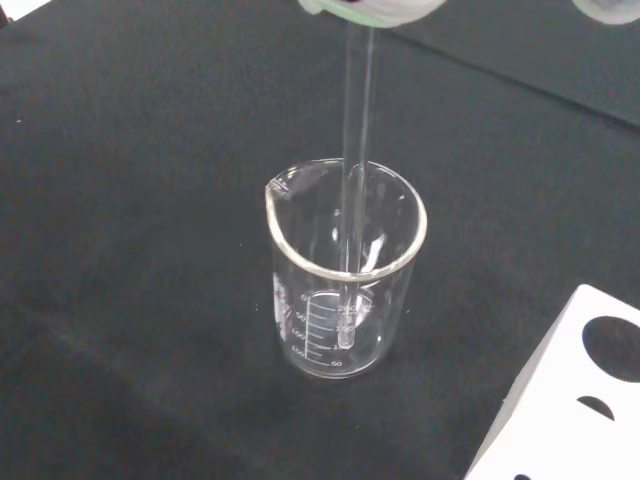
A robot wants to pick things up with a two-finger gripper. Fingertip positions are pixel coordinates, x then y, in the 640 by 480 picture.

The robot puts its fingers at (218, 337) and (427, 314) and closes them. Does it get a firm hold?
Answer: No

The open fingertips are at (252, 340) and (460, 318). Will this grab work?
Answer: No

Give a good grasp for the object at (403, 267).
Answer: [[243, 242], [437, 265]]

